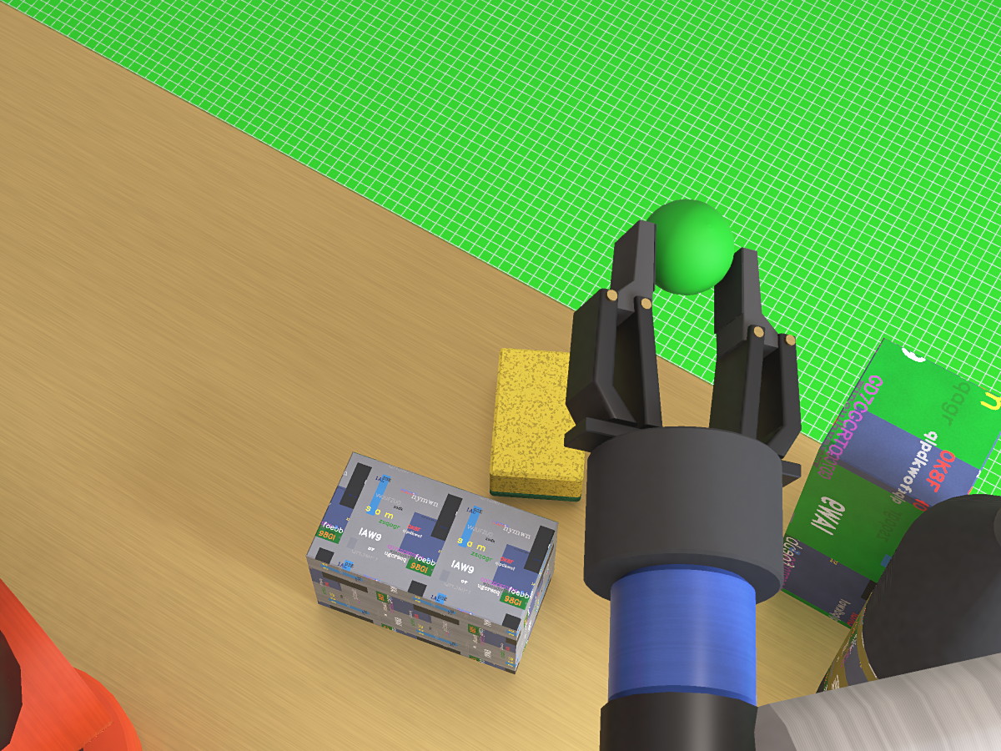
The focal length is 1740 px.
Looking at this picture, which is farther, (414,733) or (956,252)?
(956,252)

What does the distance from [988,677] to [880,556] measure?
398 mm

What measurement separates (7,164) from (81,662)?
0.36 metres

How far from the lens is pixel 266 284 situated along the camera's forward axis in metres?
1.13

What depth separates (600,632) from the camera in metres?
1.02

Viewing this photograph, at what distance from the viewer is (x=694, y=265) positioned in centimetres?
70.3

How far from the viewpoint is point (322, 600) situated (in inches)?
40.19

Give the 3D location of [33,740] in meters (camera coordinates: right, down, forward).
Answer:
(-0.221, 0.173, 0.824)

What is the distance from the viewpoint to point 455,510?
97.2cm

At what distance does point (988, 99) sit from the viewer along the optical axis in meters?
1.96

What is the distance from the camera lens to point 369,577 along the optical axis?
0.95 m

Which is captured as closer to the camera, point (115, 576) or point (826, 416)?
point (115, 576)

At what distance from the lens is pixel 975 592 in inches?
29.65

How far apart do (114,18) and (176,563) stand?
3.693 ft

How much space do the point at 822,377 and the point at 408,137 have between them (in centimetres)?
52.8

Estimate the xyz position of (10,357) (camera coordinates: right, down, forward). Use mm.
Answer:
(-312, -11, 1105)

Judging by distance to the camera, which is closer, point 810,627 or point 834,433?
point 834,433
